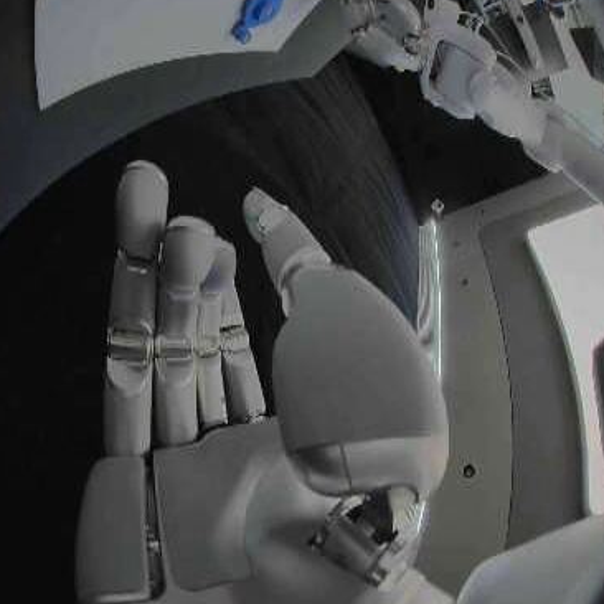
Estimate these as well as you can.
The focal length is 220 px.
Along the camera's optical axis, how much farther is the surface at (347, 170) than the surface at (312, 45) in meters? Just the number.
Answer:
1.11
